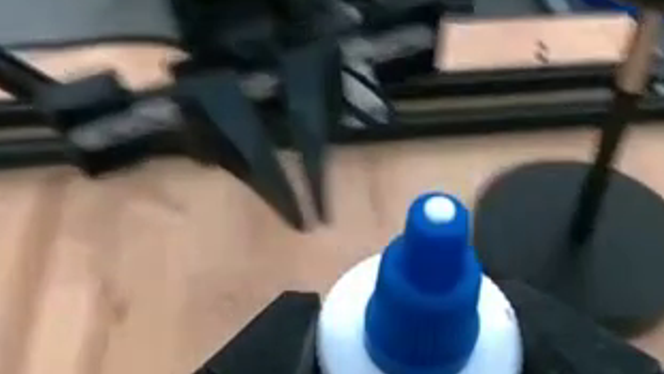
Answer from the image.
<question>Pick the farther one: the spot at pixel x=95, y=204 or the food coloring bottle at x=417, y=334.</question>
<answer>the spot at pixel x=95, y=204</answer>
<question>Pick the farther one: the spot at pixel x=265, y=349 or the spot at pixel x=259, y=261.</question>
<answer>the spot at pixel x=259, y=261</answer>
<question>Pick the farther one: the spot at pixel x=423, y=362 or the spot at pixel x=163, y=199.</question>
<answer>the spot at pixel x=163, y=199</answer>
<question>Pick the farther one: the spot at pixel x=37, y=71 or the spot at pixel x=285, y=308.</question>
<answer>the spot at pixel x=37, y=71</answer>
<question>So how far is the food coloring bottle at x=417, y=334 from the spot at pixel x=163, y=199 in inches?</question>
<answer>approximately 19 in</answer>
<question>The spot at pixel x=95, y=204 to the spot at pixel x=285, y=308, how far in inches?</question>
<answer>approximately 18 in</answer>
